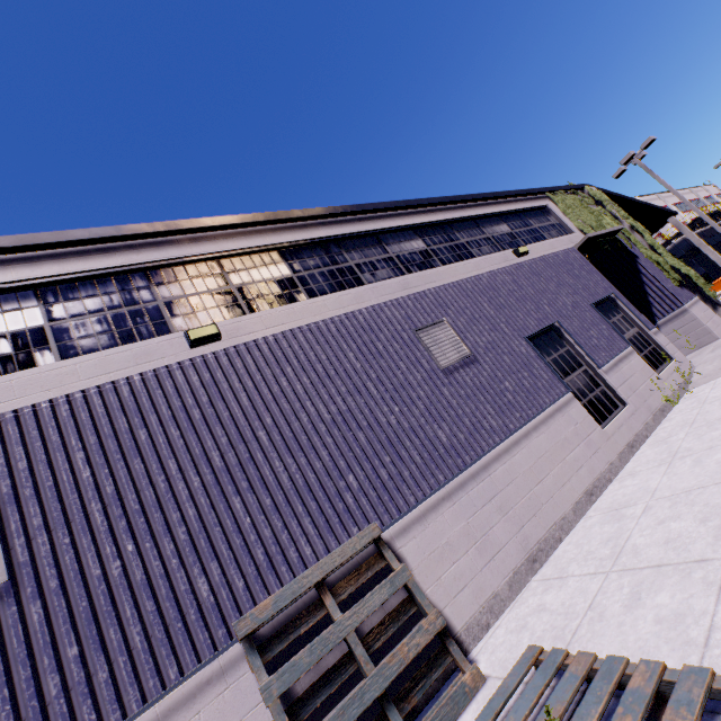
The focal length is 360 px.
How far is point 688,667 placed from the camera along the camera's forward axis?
239cm

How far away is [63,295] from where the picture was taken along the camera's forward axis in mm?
5336

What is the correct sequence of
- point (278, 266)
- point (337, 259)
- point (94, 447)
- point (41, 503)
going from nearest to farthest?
1. point (41, 503)
2. point (94, 447)
3. point (278, 266)
4. point (337, 259)

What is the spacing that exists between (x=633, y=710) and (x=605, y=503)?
180 inches

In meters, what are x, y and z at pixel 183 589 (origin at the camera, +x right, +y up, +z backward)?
(-1.92, -2.49, -3.91)

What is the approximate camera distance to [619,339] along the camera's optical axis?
386 inches

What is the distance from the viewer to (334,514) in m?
4.86

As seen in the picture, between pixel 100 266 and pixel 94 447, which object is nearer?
pixel 94 447

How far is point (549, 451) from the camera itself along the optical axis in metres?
6.79

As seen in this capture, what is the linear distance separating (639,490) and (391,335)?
4.85 meters

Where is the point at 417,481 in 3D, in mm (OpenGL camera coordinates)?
(873, -1858, -5531)

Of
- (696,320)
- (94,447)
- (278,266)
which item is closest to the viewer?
(94,447)

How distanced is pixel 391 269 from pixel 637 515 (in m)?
6.23

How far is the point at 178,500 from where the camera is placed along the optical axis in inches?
170

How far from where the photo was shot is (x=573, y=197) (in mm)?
14172

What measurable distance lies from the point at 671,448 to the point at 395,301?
5822 mm

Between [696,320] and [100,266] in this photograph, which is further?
[696,320]

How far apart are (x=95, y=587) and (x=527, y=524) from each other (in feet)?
19.0

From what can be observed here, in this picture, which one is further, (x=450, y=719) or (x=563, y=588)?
(x=563, y=588)

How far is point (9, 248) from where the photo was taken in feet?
17.0

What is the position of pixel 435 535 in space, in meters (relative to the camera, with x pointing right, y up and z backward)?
(1.08, -2.52, -5.18)

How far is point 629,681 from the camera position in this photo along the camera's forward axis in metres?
2.69

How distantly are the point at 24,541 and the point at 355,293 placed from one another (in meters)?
5.84
